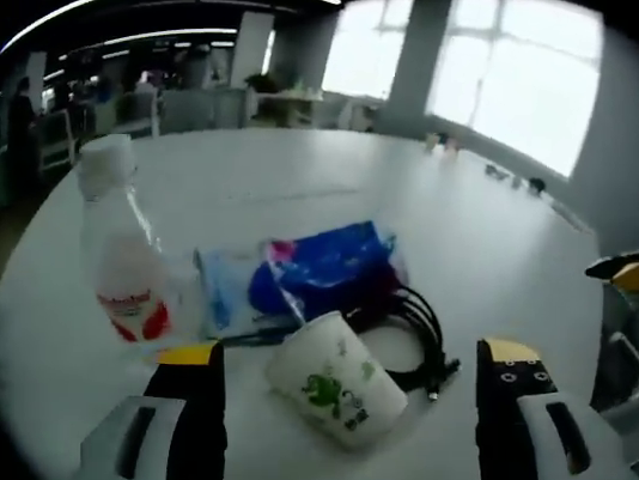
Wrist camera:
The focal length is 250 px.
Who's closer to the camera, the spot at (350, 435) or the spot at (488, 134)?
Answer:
the spot at (350, 435)
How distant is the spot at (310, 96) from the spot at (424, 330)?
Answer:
roughly 3384 millimetres
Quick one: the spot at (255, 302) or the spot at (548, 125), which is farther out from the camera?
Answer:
the spot at (548, 125)
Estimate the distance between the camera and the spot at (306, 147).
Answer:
roughly 761 millimetres
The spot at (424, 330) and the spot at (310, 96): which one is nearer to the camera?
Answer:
the spot at (424, 330)
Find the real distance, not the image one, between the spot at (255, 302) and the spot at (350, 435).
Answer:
roughly 151 millimetres
